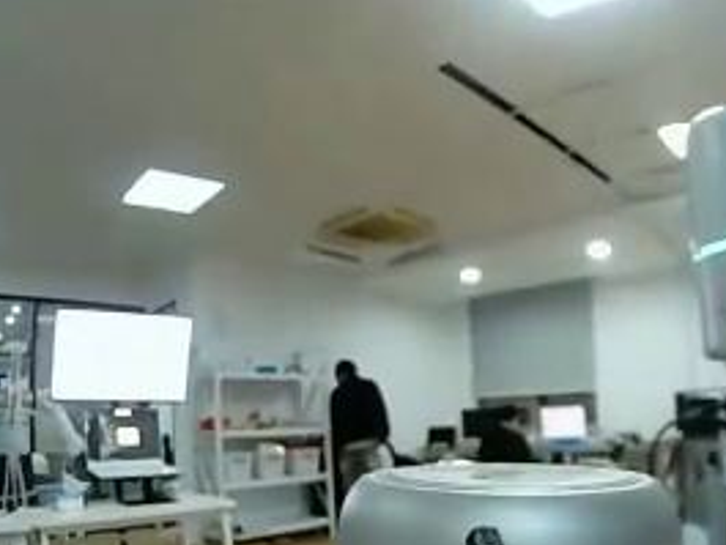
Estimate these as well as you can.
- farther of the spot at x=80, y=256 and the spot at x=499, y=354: spot at x=499, y=354
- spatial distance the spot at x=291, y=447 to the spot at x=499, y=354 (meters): 2.44
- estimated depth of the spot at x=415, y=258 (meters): 5.42
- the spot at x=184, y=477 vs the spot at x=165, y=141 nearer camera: spot at x=165, y=141
